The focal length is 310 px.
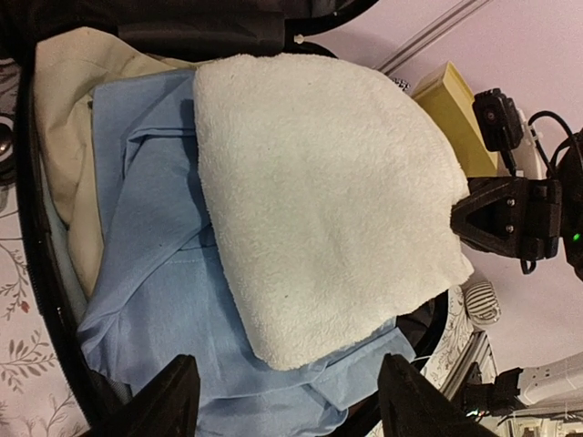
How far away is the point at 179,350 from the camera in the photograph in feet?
0.54

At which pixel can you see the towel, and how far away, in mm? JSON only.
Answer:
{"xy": [318, 192], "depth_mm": 175}

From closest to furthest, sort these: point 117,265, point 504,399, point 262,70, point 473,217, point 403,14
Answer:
point 117,265 → point 262,70 → point 473,217 → point 504,399 → point 403,14

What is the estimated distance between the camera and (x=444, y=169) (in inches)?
7.84

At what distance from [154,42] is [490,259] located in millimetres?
765

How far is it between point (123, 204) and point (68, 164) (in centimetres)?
5.2

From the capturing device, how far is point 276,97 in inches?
6.92

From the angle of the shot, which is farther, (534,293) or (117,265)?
(534,293)

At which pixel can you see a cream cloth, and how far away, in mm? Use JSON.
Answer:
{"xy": [68, 137], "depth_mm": 166}

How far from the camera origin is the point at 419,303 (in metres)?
0.18

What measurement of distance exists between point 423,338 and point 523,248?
7.03 inches

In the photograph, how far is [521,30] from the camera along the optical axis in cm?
45.7

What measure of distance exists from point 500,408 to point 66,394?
2.214 ft

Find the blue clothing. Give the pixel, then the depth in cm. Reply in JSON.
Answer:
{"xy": [155, 273], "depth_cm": 16.5}

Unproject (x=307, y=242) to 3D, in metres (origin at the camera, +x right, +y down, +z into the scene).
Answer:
(0.010, 0.015, 0.169)

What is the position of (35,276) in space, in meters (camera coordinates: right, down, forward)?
(-0.135, 0.033, 0.125)

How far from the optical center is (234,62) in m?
0.17

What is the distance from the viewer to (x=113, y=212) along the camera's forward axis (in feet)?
0.55

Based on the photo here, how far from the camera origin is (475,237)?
20.3 centimetres

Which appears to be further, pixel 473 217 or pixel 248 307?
pixel 473 217
